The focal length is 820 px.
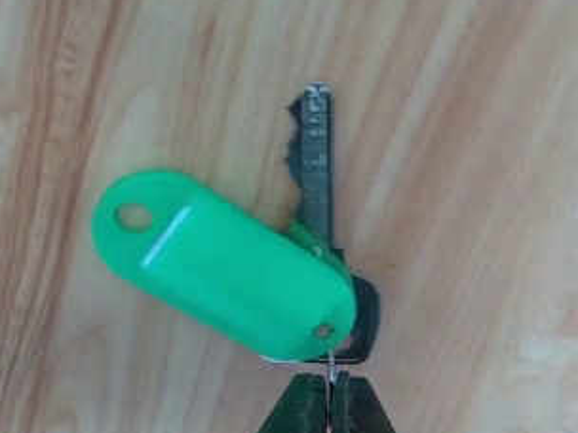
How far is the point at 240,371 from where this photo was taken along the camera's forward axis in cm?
15.7

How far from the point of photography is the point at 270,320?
0.140 m

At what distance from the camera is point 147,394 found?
15.6cm

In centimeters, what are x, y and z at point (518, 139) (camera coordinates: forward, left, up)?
(14.3, -4.0, 1.3)

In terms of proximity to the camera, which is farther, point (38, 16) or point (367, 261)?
point (367, 261)

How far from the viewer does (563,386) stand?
0.579 feet

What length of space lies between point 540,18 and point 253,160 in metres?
0.051

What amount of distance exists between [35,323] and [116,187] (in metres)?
0.031

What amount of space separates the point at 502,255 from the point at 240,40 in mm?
66

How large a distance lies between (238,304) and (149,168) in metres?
0.027

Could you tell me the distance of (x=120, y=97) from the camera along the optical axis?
12.7 cm

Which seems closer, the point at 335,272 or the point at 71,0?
the point at 71,0

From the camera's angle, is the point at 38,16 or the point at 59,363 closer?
the point at 38,16

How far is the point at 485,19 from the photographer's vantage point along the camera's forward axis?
0.431 ft

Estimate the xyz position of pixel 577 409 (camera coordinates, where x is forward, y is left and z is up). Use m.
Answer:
(0.182, -0.066, -0.044)

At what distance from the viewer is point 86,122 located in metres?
0.128

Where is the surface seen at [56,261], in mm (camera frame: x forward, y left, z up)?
(138, 39, -8)

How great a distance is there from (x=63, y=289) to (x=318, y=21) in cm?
6.2

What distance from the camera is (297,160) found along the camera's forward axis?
0.137m

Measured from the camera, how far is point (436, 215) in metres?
0.148
